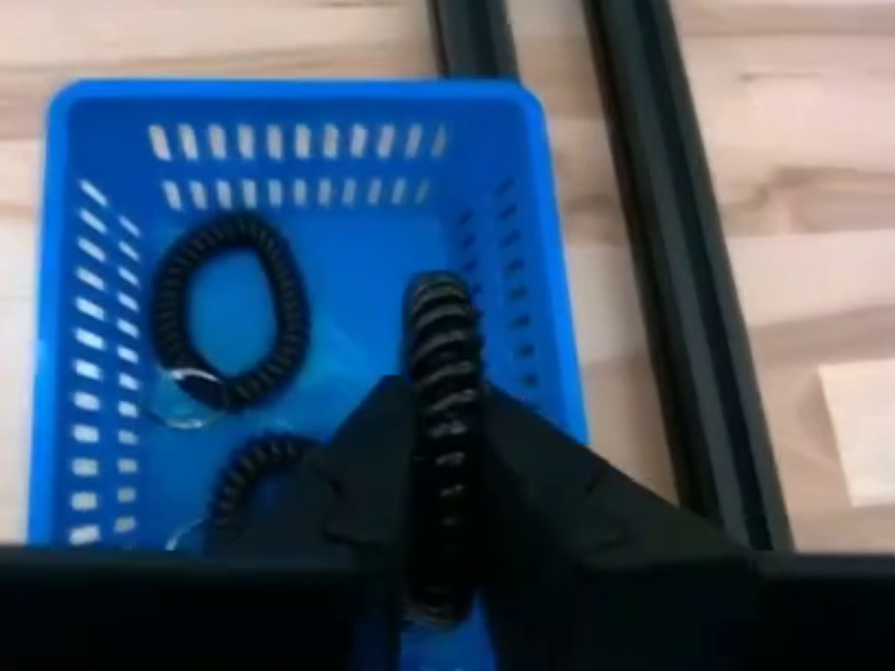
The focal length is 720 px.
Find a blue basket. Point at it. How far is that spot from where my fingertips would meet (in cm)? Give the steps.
Where the fingertips would meet: pixel (436, 406), depth: about 10.9 cm
Blue basket: pixel (393, 169), depth: about 19.7 cm
Ahead = object depth - fingertip depth = 19.7 - 10.9 = 8.8 cm
Right of the fingertips: about -0.3 cm
Down from the fingertips: about -5.0 cm
Total distance = sqrt(ahead^2 + right^2 + down^2) = sqrt(8.8^2 + (-0.3)^2 + (-5.0)^2) = 10.1 cm
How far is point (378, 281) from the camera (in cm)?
21.4
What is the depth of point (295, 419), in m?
0.201
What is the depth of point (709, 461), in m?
0.200
